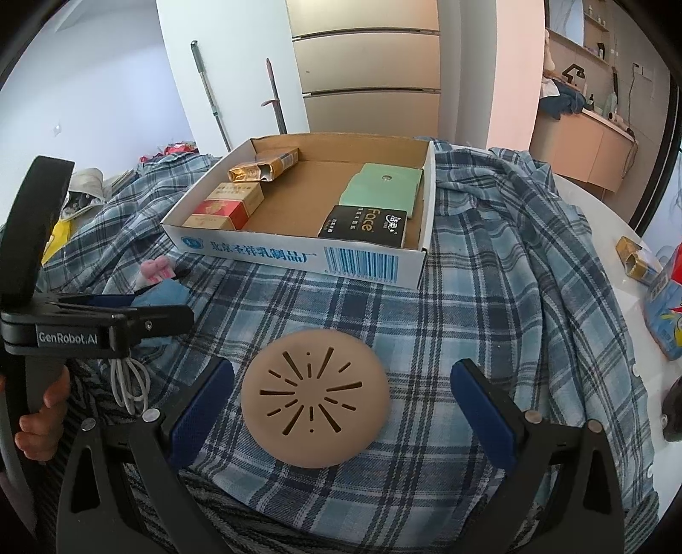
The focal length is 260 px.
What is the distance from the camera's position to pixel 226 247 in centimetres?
20.5

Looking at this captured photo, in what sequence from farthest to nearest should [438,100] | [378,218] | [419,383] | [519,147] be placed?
[519,147] > [438,100] > [378,218] > [419,383]

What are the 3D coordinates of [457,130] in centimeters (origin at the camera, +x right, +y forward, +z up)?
(69.8, 124.6, 91.7)

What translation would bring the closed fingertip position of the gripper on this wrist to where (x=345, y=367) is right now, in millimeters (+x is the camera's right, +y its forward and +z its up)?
(2, 7, -8)

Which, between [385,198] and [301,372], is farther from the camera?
[385,198]

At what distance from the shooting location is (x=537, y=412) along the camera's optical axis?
60 mm

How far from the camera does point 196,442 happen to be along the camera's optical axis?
0.216 ft

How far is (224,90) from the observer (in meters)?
1.150

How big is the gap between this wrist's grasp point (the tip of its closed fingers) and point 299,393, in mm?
31

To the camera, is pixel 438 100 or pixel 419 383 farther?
pixel 438 100

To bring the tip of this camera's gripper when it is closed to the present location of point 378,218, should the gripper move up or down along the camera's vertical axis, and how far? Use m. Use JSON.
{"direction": "up", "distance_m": 0.088}

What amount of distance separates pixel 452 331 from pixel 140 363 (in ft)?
0.748

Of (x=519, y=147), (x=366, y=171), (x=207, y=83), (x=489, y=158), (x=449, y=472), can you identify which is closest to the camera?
(x=449, y=472)

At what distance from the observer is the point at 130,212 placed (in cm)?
28.9

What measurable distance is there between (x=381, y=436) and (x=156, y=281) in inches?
8.24

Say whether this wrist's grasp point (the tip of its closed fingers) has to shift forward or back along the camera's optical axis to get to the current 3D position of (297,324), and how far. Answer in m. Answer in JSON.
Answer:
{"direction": "forward", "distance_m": 0.046}

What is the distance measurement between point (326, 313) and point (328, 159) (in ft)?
0.711

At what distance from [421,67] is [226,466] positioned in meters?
1.103

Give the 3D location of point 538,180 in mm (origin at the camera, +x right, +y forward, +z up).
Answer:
(244, 234, 128)

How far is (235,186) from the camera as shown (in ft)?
0.839

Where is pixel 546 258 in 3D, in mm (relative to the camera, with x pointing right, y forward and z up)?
(170, 167, 22)

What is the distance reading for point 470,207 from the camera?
22.7 cm

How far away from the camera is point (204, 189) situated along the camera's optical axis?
257 millimetres

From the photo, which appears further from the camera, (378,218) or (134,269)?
(134,269)

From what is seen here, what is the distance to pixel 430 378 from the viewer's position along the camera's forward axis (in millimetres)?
142

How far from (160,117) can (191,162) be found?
3.058m

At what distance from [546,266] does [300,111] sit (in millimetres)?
1556
